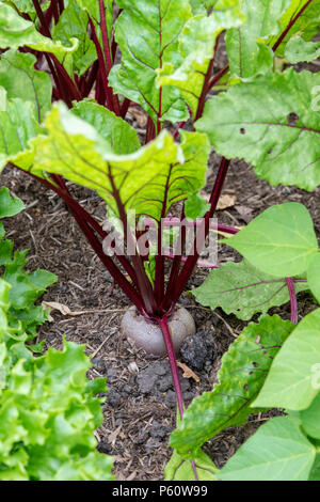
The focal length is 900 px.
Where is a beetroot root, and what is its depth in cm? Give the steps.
Pixel: (154, 332)
Edges: (123, 331), (195, 330)
Apparent size = sqrt((195 - 123)^2 + (331 - 330)^2) = 72 px
Physical size ≈ 7.0 cm
Distance from the camera = focal length * physical size / apparent size = 900 * 7.0 / 72 = 87.5 cm
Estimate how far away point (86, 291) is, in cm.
93.8
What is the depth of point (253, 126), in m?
0.753
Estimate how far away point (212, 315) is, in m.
0.914
